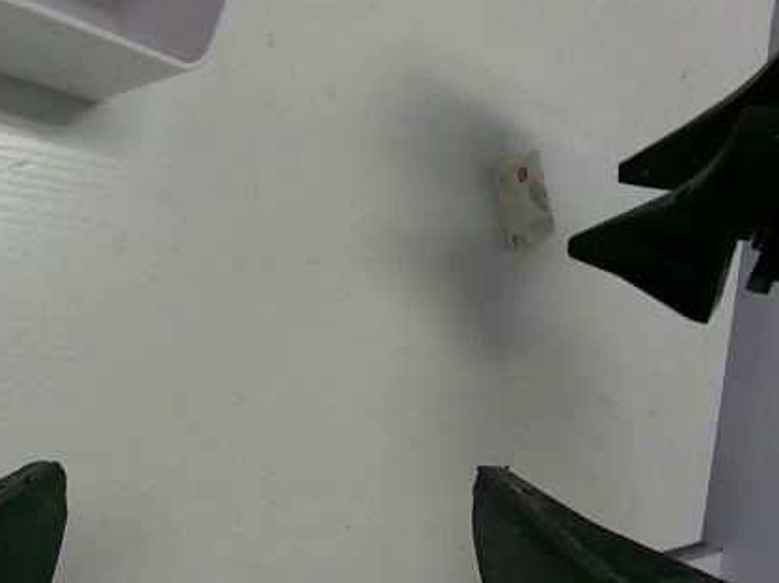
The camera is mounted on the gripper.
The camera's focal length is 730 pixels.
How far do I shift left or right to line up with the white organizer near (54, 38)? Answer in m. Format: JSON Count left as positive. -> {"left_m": 0.068}
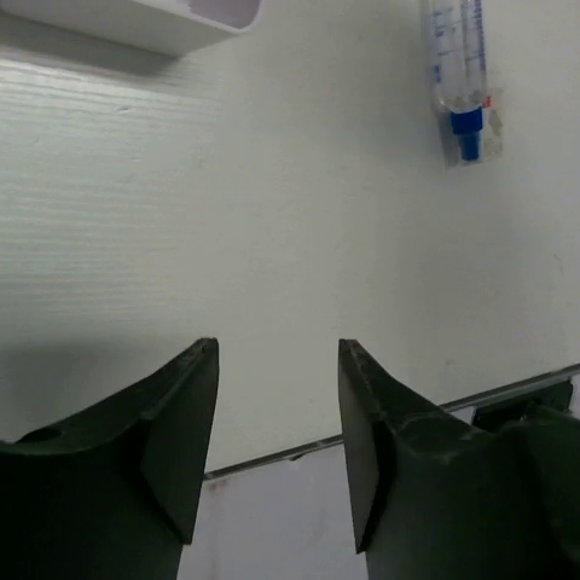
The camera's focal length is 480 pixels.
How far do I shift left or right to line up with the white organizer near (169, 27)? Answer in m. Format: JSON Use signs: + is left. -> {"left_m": 0.047}
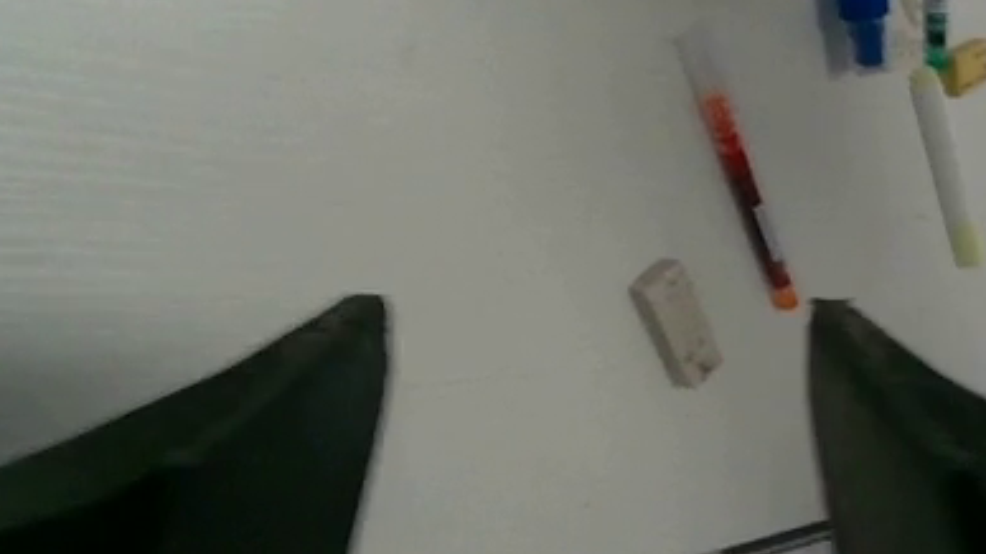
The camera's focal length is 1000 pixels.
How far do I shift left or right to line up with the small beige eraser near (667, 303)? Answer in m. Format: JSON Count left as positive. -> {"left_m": -0.019}
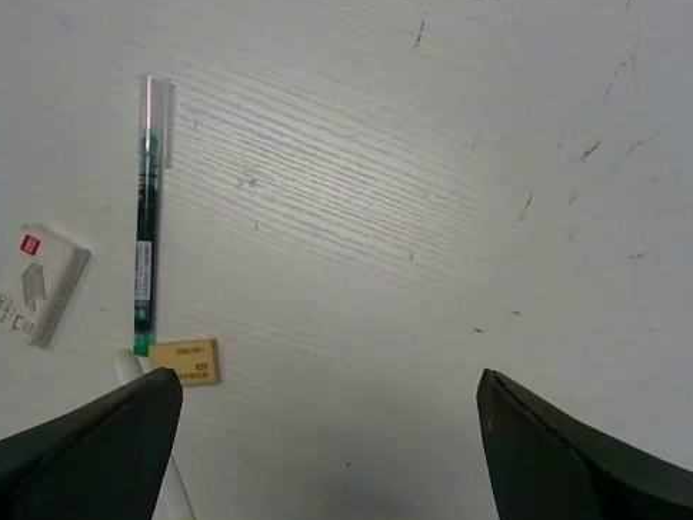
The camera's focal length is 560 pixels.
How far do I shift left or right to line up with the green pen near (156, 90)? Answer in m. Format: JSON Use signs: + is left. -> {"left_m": 0.095}
